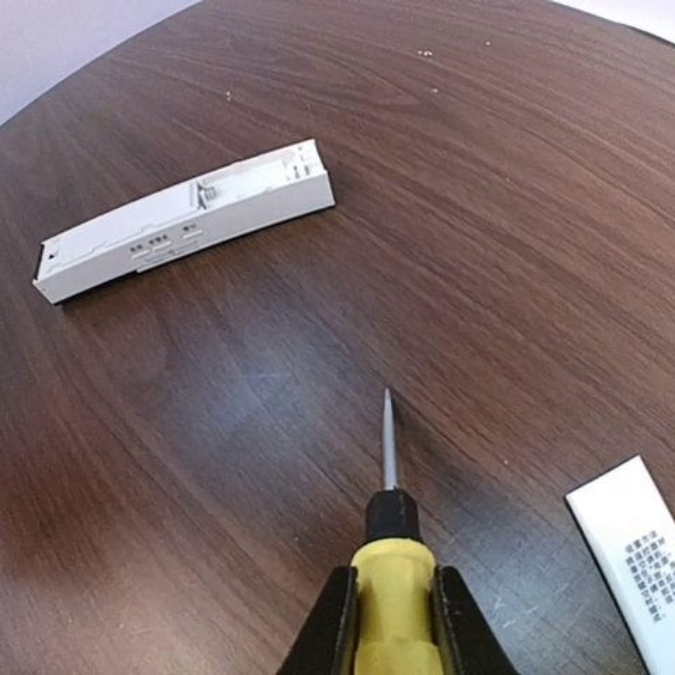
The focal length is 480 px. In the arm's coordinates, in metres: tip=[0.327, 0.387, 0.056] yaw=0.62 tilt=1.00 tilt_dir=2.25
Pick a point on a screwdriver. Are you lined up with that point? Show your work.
Screwdriver: at (395, 563)
Where the gripper would land if lowered vertically: (411, 597)
Offset right in the picture: about 0.002 m
Offset up in the picture: about 0.005 m
Picture right, in the arm's axes = (cos(yaw), sin(yaw)) = (cos(0.62), sin(0.62)) = (0.814, 0.581)
Picture up, in the arm's axes = (-sin(yaw), cos(yaw)) = (-0.581, 0.814)
Move = offset right * picture right + offset up * picture up = 0.002 * (0.814, 0.581) + 0.005 * (-0.581, 0.814) = (-0.001, 0.005) m
Goal = tip + move = (0.327, 0.387) + (-0.001, 0.005) = (0.326, 0.392) m
Distance to move = sqrt((-0.001)^2 + 0.005^2) = 0.005 m
Lined up (within 0.02 m)? 0.005 < 0.02, so yes
